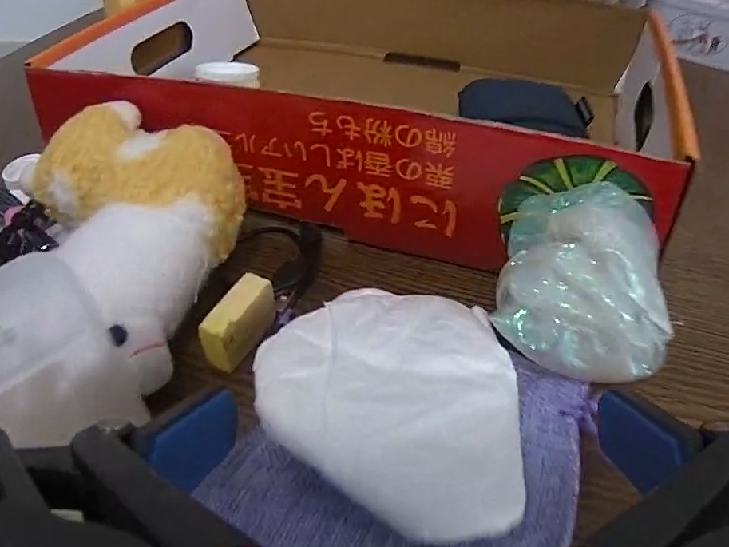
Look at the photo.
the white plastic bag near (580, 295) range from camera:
17.8 cm
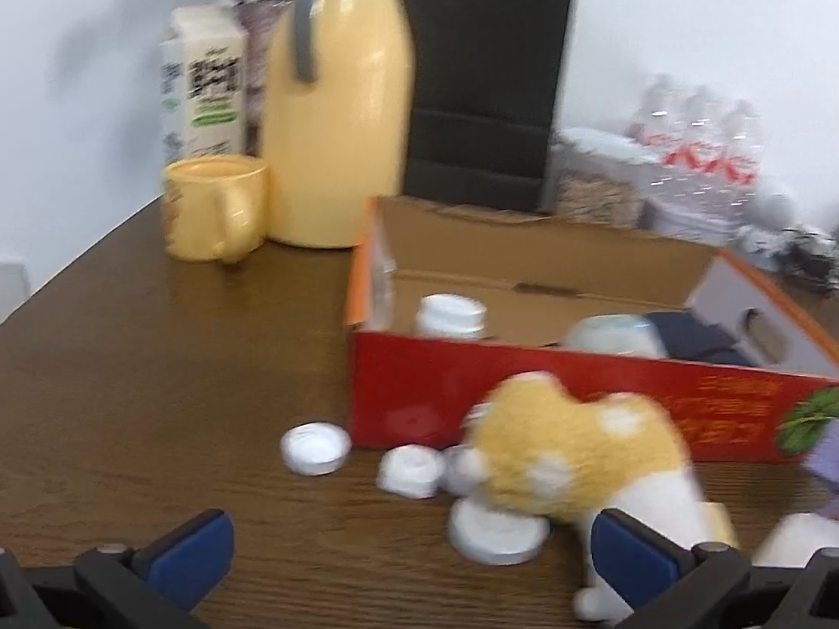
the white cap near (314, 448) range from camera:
27.0 cm
